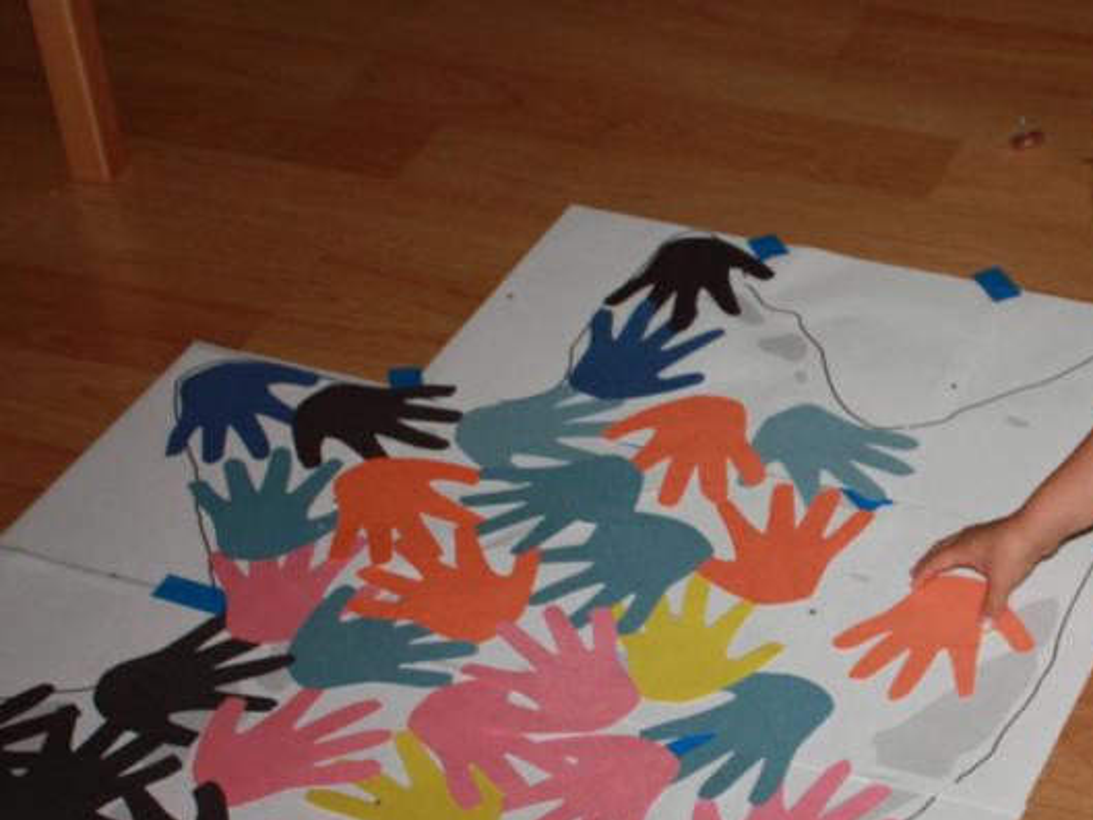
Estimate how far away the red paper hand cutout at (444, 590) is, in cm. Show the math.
Edges: (367, 567), (525, 608)
Physical span ≈ 10.6 cm
Span in pixels = √((525 − 367)² + (608 − 567)²) = 163 px
Focal length ≈ 2070 px
Depth = focal length × physical span ÷ span in pixels = 2070 × 10.6 ÷ 163 = 134.6 cm
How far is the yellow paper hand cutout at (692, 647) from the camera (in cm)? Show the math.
Edges: (635, 685), (753, 605)
Physical span ≈ 8.9 cm
Span in pixels = √((753 − 635)² + (685 − 605)²) = 143 px
Depth = focal length × physical span ÷ span in pixels = 2070 × 8.9 ÷ 143 = 128.8 cm
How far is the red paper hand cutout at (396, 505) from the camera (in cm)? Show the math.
Edges: (336, 519), (476, 518)
Physical span ≈ 9.4 cm
Span in pixels = √((476 − 336)² + (519 − 518)²) = 140 px
Depth = focal length × physical span ÷ span in pixels = 2070 × 9.4 ÷ 140 = 139.0 cm
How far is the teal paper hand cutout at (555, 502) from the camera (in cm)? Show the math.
Edges: (480, 527), (640, 474)
Physical span ≈ 11.4 cm
Span in pixels = √((640 − 480)² + (527 − 474)²) = 169 px
Depth = focal length × physical span ÷ span in pixels = 2070 × 11.4 ÷ 169 = 139.6 cm
